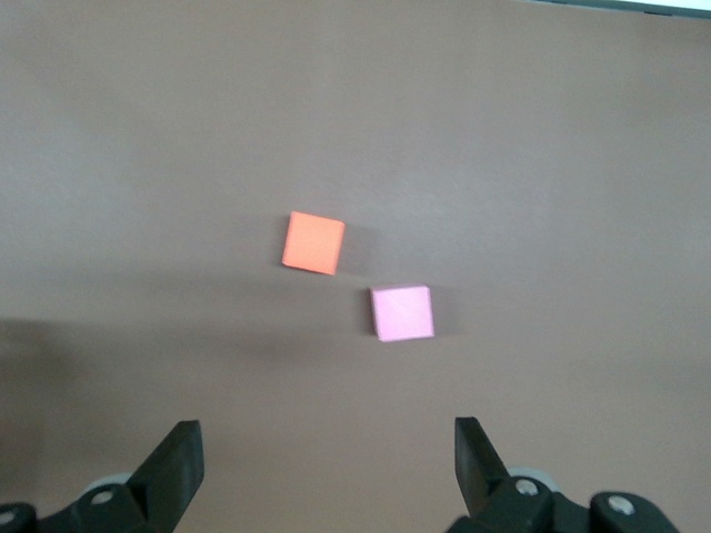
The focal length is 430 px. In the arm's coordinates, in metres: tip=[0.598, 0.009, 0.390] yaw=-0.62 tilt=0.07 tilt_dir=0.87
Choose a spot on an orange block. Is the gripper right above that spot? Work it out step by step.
Orange block: at (312, 242)
Where the gripper would land: (345, 299)
Error right in the image ≈ -0.035 m
Error up in the image ≈ 0.073 m
Image right, in the arm's axes = (cos(yaw), sin(yaw)) = (cos(-0.62), sin(-0.62)) = (0.814, -0.581)
Image up, in the arm's axes = (-sin(yaw), cos(yaw)) = (0.581, 0.814)
Move = error right × image right + error up × image up = -0.035 × (0.814, -0.581) + 0.073 × (0.581, 0.814) = (0.014, 0.080) m
New position = tip + move = (0.598, 0.009) + (0.014, 0.080) = (0.612, 0.089) m
Distance to move = √(0.014² + 0.080²) = 0.081 m
Lined up (within 0.02 m)? 0.081 ≥ 0.02, so no
